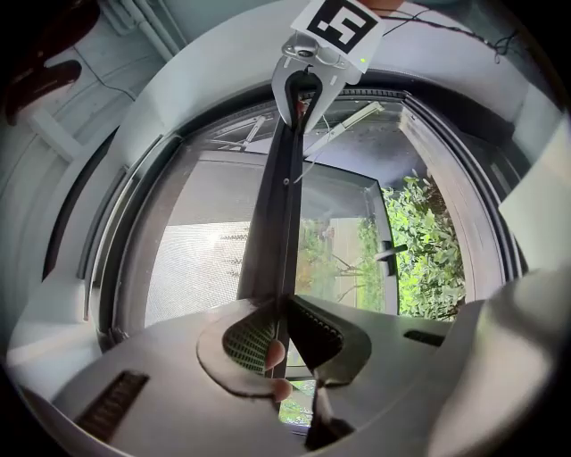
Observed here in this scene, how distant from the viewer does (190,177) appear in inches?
17.08

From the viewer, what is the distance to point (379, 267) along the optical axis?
40.5 centimetres

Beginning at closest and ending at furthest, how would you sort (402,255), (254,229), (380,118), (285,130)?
(254,229) < (285,130) < (380,118) < (402,255)

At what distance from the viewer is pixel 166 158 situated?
34.8 cm

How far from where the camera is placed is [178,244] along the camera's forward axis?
1.141ft

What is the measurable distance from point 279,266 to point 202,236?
0.355 meters

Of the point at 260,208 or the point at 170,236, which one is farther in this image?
the point at 170,236

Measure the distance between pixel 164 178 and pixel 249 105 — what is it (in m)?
0.352

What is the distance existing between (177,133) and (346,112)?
60.7 cm

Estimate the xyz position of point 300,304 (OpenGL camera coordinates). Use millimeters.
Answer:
(12, -57, -93)

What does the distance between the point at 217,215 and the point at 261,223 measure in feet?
1.133

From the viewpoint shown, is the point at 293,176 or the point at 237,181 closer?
the point at 293,176

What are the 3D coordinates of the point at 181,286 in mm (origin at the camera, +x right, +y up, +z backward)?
(-285, -161, -306)

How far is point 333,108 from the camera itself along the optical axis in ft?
0.979

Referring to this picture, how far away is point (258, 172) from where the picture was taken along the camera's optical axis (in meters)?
0.492

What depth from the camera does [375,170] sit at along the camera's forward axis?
20.99 inches

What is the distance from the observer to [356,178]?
1.626 feet

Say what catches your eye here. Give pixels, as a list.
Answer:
- screen mesh (196, 259)
